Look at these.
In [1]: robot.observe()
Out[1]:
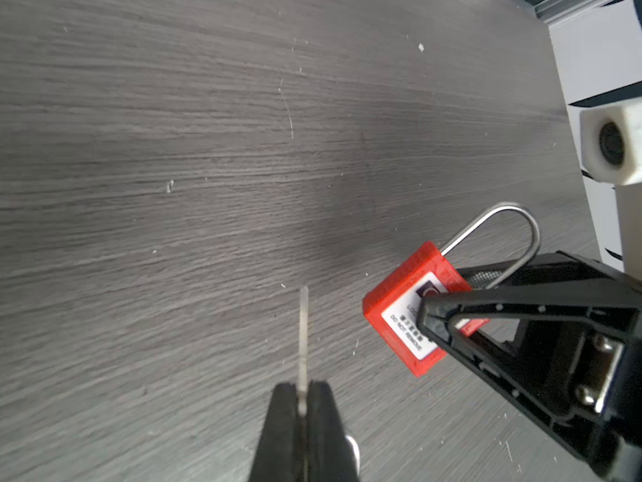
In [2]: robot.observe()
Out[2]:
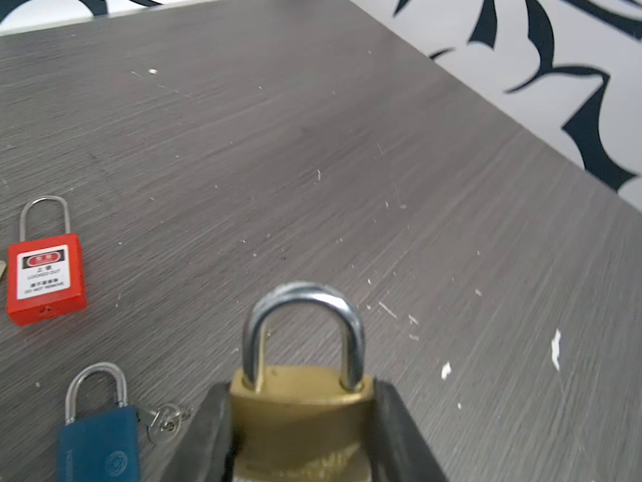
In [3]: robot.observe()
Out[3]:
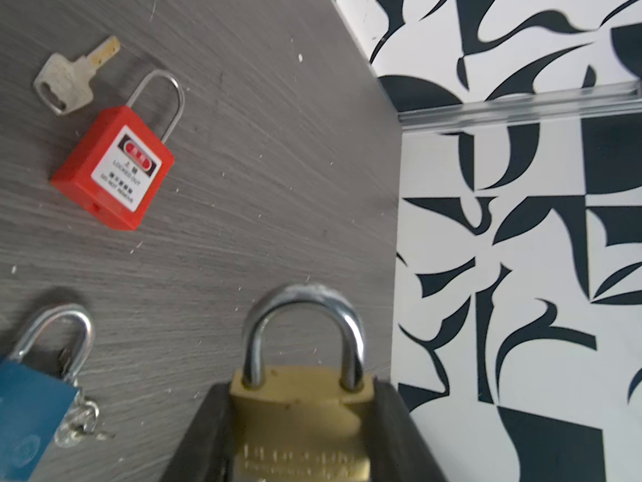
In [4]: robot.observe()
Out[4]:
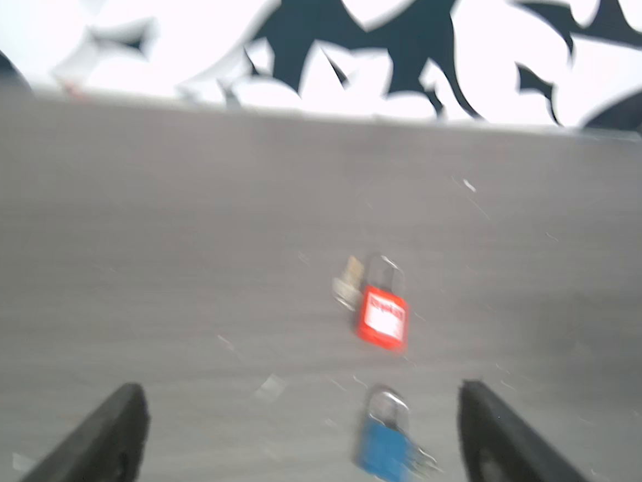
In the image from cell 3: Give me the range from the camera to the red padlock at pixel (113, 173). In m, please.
0.168m
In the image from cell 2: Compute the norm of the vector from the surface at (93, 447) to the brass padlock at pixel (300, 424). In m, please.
0.165m
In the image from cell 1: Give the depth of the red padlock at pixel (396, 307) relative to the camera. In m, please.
0.177m
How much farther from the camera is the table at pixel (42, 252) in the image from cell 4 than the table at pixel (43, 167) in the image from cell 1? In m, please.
0.217m
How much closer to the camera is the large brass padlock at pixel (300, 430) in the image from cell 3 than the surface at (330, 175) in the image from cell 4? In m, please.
0.383m
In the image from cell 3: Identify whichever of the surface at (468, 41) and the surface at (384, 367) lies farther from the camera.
the surface at (384, 367)
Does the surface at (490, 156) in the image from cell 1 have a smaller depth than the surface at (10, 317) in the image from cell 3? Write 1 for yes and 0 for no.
0
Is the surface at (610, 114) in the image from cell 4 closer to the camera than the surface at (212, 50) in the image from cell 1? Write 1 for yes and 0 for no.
0
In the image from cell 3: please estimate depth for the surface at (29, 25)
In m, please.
0.147m
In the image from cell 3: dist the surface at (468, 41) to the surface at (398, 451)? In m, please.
0.607m
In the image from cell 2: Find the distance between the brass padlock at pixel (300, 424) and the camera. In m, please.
0.093m
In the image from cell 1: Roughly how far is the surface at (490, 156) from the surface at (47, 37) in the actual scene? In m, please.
0.383m
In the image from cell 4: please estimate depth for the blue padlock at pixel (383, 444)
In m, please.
0.334m
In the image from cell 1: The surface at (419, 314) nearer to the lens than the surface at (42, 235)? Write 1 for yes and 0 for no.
0
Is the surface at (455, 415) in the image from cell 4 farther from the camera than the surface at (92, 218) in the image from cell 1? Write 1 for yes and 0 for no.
1
